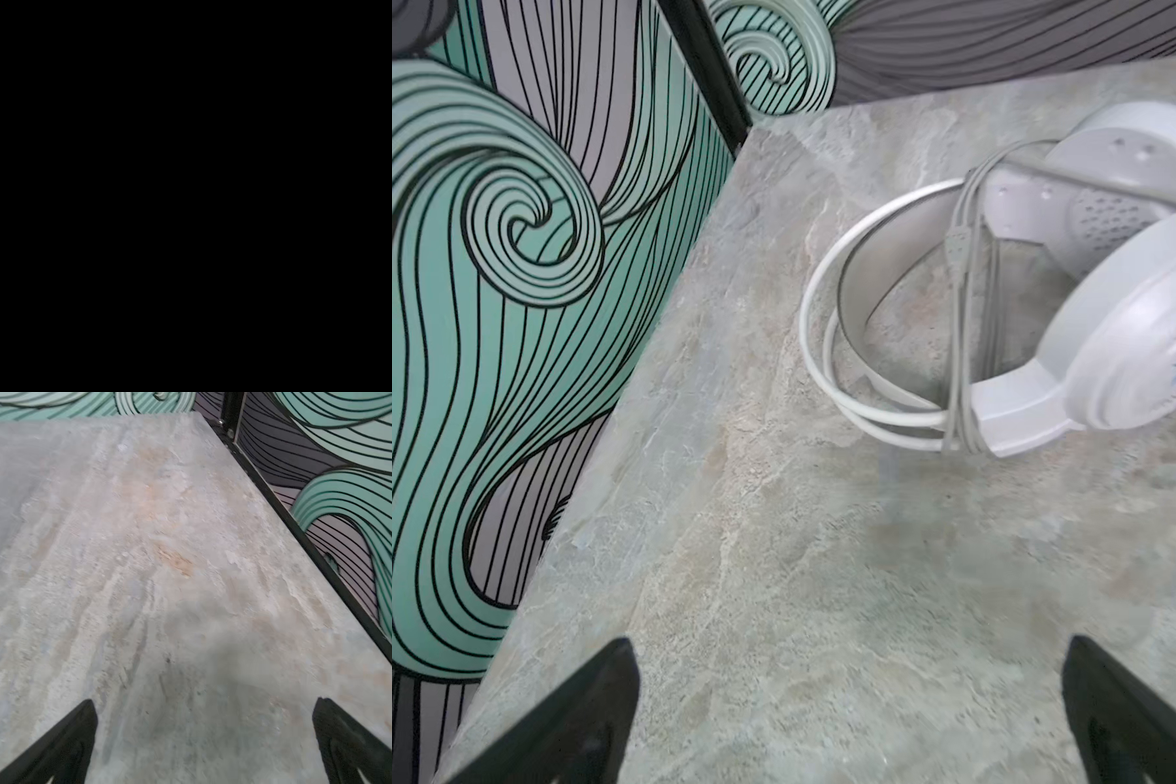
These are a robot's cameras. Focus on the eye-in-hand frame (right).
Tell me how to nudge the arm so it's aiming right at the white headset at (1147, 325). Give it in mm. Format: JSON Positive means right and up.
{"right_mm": 112, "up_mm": 39}
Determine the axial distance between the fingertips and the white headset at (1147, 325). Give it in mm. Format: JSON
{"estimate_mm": 94}
